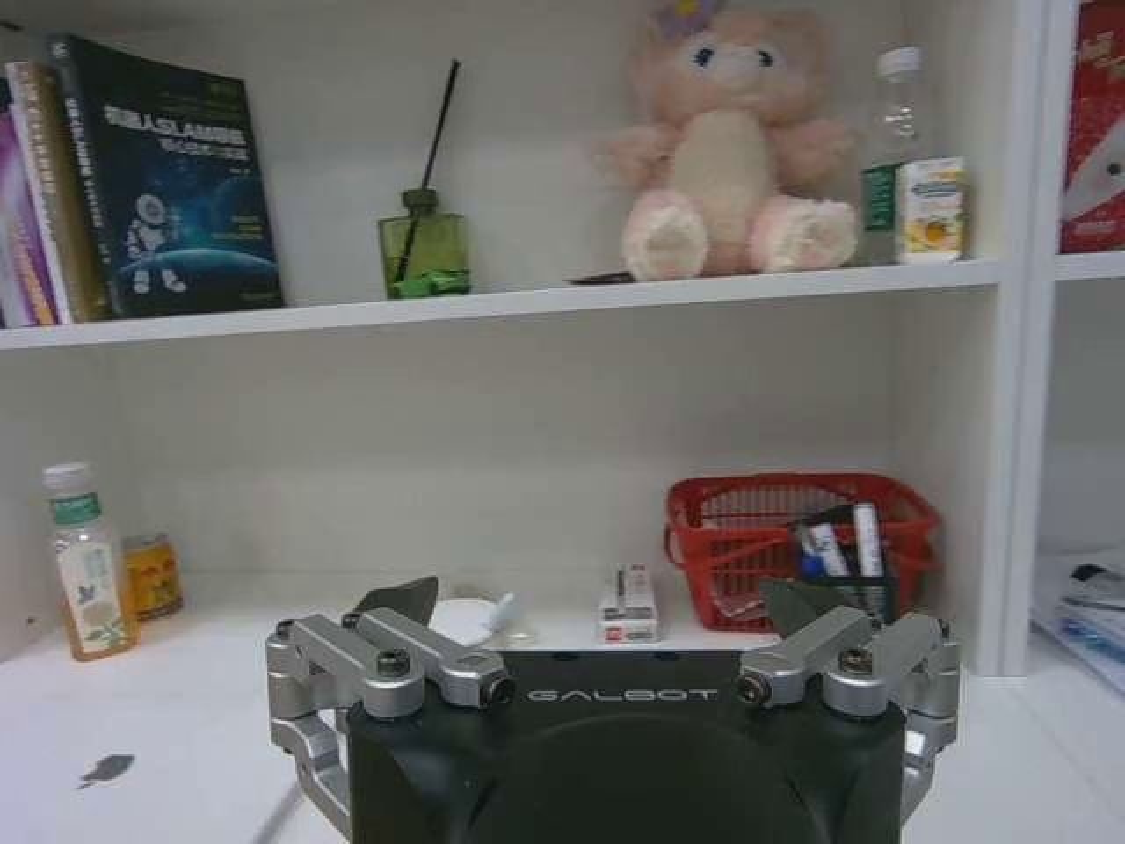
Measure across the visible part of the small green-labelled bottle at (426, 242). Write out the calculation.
Actual span ≈ 9.5 cm
Edge pixels: (382, 247), (464, 238)
Span in the image = sqrt((464 - 382)^2 + (247 - 238)^2) = 82 px
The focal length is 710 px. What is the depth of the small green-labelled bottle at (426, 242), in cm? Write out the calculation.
Distance from the camera = focal length * actual span / span in the image = 710 * 9.5 / 82 = 82.3 cm
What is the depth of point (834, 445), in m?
0.830
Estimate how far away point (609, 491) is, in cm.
88.6
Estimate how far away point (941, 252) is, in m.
0.551
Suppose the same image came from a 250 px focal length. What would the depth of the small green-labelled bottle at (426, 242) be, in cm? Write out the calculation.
Distance from the camera = focal length * actual span / span in the image = 250 * 9.5 / 82 = 29.0 cm
